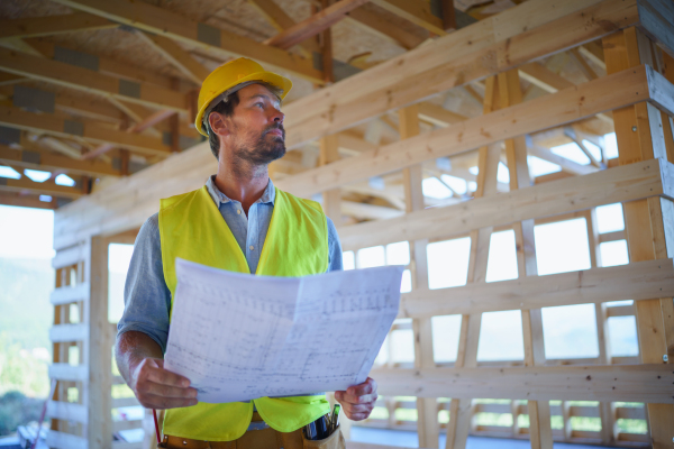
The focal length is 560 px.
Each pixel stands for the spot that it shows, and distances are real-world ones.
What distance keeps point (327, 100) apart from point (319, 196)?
71 cm

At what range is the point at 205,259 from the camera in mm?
1466

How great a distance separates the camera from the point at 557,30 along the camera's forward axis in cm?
284

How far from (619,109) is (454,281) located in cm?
568

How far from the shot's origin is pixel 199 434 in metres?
1.38

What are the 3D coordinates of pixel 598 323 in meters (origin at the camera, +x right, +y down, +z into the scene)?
(2.75, 1.05, 5.93)

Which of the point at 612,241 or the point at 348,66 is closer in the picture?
the point at 348,66

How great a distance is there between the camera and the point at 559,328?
23.4 feet

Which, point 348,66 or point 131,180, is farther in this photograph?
point 131,180

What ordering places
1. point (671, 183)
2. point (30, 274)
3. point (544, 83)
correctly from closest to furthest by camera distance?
1. point (671, 183)
2. point (544, 83)
3. point (30, 274)

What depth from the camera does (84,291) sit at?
6391 millimetres

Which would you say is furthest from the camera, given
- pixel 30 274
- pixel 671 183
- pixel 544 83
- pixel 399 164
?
pixel 30 274

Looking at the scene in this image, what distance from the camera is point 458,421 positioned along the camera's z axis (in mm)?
3154

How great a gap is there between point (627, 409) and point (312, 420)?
220 inches

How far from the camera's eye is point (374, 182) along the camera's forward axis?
273 inches

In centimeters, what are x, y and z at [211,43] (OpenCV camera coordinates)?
(-84, -121, 377)

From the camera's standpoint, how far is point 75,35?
4473 millimetres

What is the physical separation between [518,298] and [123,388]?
31.1 feet

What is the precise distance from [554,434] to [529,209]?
176 inches

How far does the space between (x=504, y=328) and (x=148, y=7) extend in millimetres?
6284

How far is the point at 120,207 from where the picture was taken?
6.22 m

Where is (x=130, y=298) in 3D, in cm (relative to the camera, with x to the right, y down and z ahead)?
(-53, 19, 144)

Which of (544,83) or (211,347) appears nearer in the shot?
(211,347)
